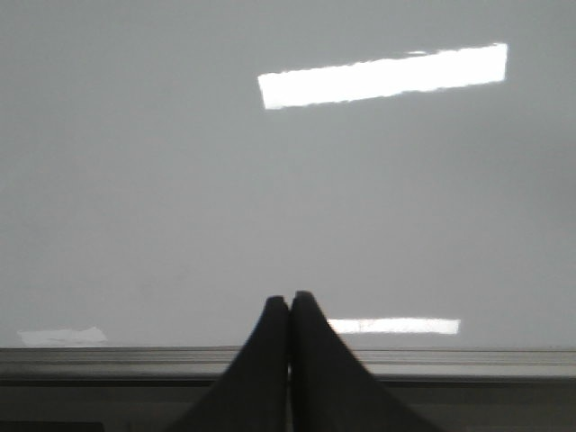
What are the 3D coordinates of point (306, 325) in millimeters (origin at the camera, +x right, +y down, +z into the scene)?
(3, 26, 95)

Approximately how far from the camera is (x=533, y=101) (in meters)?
0.321

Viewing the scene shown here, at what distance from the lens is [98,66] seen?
0.375 meters

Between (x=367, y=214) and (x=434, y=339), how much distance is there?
0.093 meters

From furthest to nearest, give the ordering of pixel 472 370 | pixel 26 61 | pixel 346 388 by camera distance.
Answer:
pixel 26 61, pixel 472 370, pixel 346 388

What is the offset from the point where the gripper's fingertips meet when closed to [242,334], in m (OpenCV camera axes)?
(-0.034, 0.056, 0.184)

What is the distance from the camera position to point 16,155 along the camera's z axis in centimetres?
36.4

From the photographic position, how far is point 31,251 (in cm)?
33.8

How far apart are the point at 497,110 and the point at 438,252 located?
11.5 centimetres

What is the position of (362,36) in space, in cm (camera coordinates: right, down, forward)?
(5.6, -13.4, 35.0)

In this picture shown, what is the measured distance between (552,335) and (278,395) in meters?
0.272

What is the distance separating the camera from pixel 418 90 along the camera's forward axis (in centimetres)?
33.4

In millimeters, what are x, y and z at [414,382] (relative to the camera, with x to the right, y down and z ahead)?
(78, 113, 283)

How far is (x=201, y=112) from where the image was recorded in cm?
35.3

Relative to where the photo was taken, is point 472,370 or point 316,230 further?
point 316,230

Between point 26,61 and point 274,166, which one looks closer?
point 274,166

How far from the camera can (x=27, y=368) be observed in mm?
309

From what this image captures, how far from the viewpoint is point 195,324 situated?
307mm

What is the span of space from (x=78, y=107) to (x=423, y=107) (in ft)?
0.910

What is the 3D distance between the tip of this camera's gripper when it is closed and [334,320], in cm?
18.8

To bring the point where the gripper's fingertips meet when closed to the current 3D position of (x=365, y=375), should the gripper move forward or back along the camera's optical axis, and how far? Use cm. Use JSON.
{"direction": "back", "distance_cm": 4.1}

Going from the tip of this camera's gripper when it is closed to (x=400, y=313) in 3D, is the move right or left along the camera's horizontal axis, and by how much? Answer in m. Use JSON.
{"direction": "right", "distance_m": 0.071}

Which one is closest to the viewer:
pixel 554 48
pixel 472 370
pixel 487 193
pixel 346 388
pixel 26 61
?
pixel 346 388

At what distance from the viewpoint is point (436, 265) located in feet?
0.982

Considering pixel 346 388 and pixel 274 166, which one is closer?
pixel 346 388

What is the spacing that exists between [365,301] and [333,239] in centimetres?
4.8
